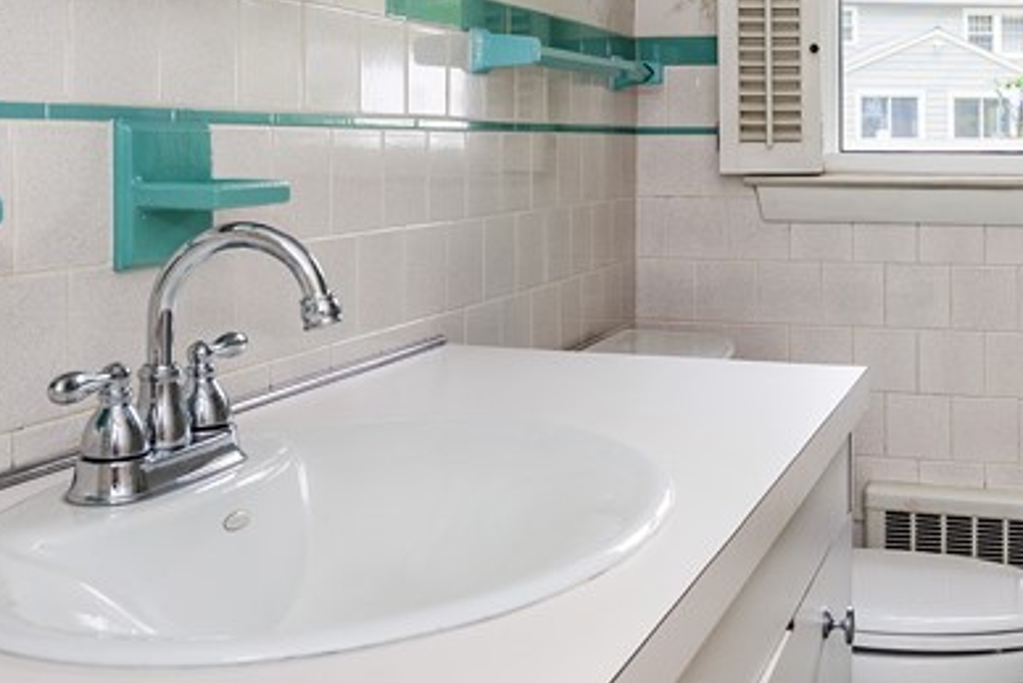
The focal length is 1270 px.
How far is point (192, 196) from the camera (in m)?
0.985
